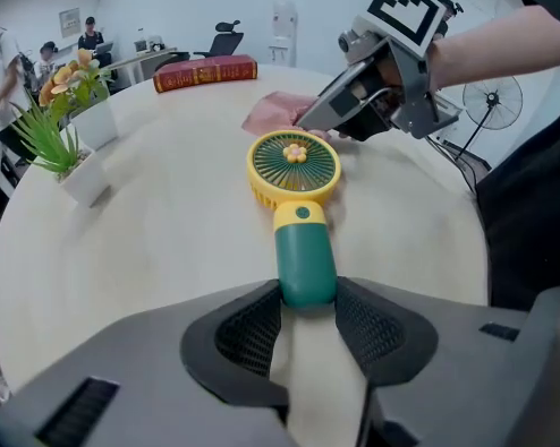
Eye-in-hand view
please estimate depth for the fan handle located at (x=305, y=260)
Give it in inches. 4.6 inches.
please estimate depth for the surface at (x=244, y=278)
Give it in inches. 4.9 inches.
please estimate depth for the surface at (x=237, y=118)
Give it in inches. 9.8 inches.
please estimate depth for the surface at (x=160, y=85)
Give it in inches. 12.4 inches.
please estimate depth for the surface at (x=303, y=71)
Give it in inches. 18.9 inches.
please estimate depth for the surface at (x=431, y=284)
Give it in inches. 4.7 inches.
